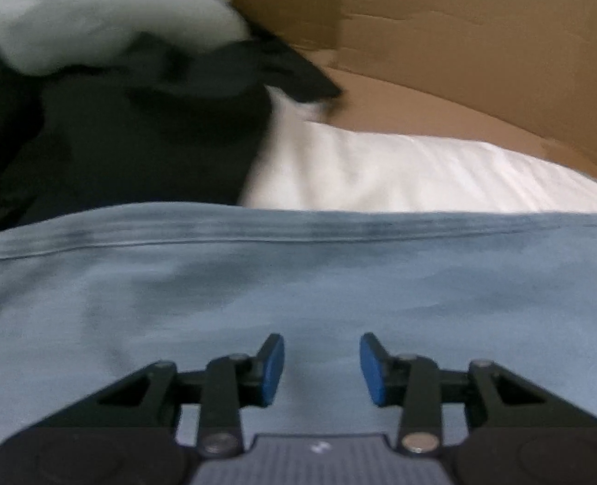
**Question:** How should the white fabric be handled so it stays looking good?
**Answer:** Lift it gently with clean hands or a clean gripper so it doesn't pick up marks.

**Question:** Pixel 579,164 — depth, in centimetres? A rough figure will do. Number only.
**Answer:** 29

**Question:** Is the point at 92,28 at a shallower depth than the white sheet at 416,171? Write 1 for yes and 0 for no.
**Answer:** 1

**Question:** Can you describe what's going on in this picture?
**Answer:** A two-fingered gripper with blue-tipped fingers is positioned over a pile of fabric items. A blue piece with a stitched edge fills the front, with black, white and pale grey-green items behind it. Brown cardboard rises at the back.

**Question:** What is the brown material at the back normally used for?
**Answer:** Packing and shipping things

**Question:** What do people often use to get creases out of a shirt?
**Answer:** An iron or a steamer

